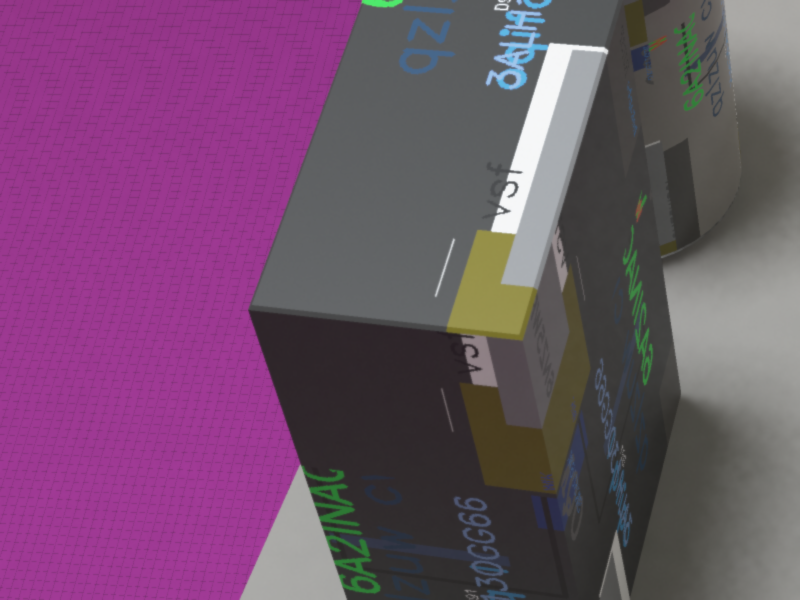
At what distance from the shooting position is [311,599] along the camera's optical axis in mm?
700

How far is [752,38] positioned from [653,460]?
160 mm

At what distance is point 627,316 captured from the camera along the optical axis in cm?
64.5

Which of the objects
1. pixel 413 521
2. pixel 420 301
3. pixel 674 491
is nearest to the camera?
pixel 420 301

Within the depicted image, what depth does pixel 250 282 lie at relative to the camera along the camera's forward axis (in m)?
2.348

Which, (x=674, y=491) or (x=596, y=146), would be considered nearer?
(x=596, y=146)

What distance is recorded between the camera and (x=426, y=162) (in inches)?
23.02

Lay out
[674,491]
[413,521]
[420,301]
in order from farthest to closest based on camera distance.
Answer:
[674,491]
[413,521]
[420,301]

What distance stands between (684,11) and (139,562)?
1.554 meters

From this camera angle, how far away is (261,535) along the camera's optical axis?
2.180 metres

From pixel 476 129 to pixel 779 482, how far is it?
0.160 meters

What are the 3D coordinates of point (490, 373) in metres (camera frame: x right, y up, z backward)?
(0.019, -0.015, -0.564)

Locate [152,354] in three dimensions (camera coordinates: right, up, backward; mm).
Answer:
(-211, -46, -2316)

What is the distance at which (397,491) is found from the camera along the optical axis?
24.02 inches

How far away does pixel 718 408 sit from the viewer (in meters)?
0.716

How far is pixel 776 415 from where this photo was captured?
71.1 cm

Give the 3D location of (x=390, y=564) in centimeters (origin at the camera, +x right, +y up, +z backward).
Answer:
(-0.2, -6.2, -63.7)

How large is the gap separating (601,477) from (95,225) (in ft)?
5.953

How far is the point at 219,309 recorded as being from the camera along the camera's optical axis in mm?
2334

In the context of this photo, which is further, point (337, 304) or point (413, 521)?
point (413, 521)

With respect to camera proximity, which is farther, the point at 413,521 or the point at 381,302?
the point at 413,521

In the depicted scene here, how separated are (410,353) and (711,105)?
18.1 cm
